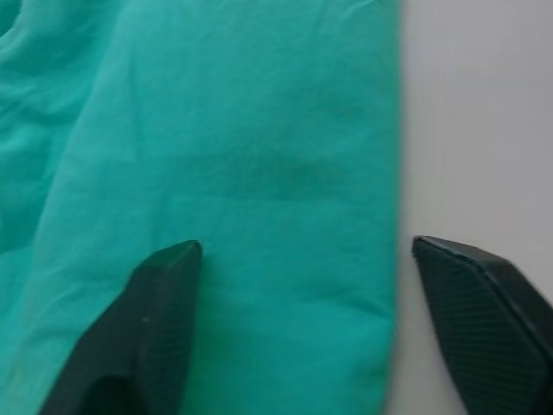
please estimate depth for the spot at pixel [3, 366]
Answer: Approx. 4.0 inches
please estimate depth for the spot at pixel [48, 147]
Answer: Approx. 4.8 inches
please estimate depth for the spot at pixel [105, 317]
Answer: Approx. 2.6 inches
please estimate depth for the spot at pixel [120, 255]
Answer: Approx. 4.1 inches
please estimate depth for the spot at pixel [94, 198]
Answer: Approx. 4.3 inches
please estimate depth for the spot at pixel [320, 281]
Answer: Approx. 3.8 inches
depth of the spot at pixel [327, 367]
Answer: Approx. 3.4 inches
